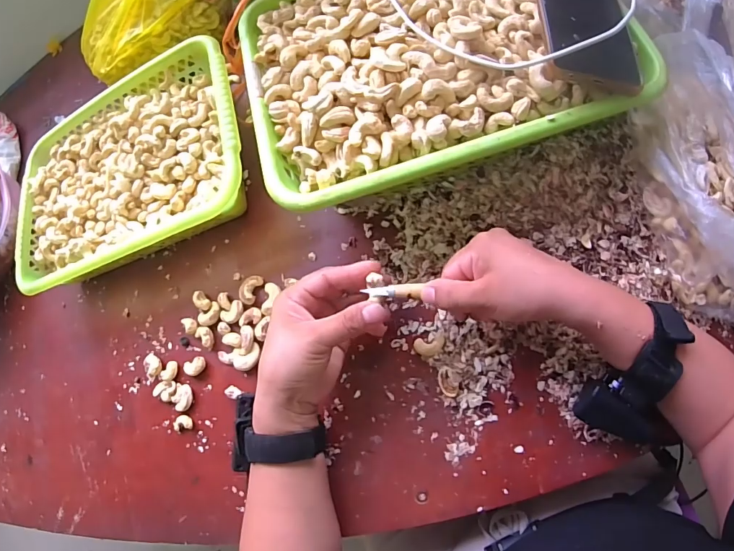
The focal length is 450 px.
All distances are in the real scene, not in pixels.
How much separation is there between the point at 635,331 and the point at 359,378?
228 mm

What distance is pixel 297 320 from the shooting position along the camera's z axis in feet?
1.020

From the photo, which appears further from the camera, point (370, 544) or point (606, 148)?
point (370, 544)

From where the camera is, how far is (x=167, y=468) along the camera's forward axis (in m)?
0.395

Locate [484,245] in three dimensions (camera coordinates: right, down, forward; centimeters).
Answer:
(8.0, -2.0, 29.5)

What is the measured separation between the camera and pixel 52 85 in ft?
2.135

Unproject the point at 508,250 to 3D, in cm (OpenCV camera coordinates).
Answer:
(9.6, -1.6, 28.7)

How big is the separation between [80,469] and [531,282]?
1.733 feet

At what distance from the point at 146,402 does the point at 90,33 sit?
0.535 metres

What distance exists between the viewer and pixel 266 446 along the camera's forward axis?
0.302 meters

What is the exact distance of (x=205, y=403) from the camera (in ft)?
1.320

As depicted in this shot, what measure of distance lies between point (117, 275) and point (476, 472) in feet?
1.472

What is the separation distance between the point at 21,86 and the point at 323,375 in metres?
0.938

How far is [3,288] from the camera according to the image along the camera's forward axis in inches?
21.22

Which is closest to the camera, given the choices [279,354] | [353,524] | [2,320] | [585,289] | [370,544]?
[585,289]

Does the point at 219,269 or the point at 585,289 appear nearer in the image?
the point at 585,289

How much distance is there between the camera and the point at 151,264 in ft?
1.511

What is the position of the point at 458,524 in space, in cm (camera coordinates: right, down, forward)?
(10.5, 24.9, 39.6)

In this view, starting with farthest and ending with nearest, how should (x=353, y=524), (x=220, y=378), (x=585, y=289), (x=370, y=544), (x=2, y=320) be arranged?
(x=2, y=320), (x=370, y=544), (x=220, y=378), (x=353, y=524), (x=585, y=289)

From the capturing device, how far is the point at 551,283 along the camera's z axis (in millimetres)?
272

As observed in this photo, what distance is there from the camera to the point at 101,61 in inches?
18.81

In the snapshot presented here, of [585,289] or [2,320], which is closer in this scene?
[585,289]

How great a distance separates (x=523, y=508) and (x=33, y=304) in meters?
0.673
